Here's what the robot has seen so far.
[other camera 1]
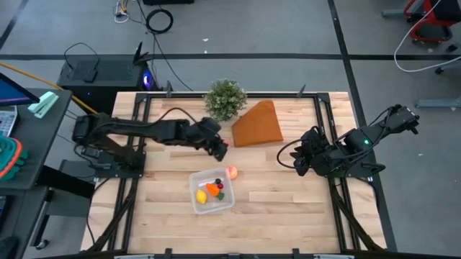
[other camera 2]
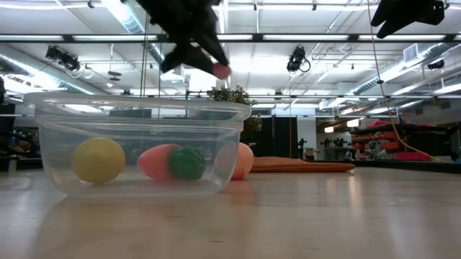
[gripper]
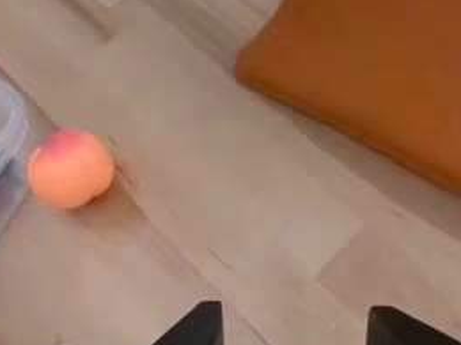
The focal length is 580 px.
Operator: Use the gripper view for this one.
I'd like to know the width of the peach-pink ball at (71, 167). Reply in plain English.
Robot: Best guess: 5.5 cm.
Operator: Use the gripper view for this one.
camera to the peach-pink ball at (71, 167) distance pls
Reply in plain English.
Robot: Approximately 36.0 cm.
